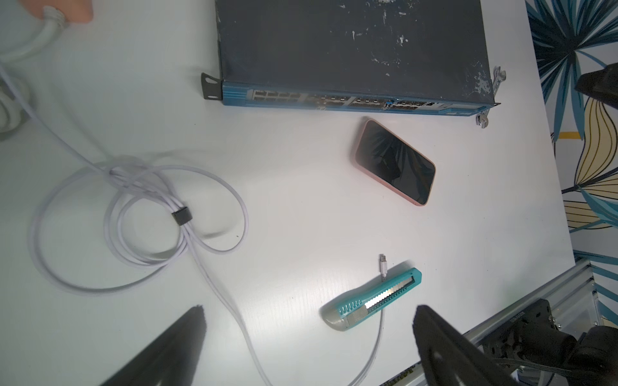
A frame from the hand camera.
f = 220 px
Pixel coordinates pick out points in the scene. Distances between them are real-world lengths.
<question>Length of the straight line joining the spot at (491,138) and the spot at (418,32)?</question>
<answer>10.2 in</answer>
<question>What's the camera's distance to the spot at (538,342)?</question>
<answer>14.4 in</answer>
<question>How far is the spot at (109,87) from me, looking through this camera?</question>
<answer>8.7 in</answer>
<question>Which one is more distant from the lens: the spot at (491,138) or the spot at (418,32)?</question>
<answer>the spot at (491,138)</answer>
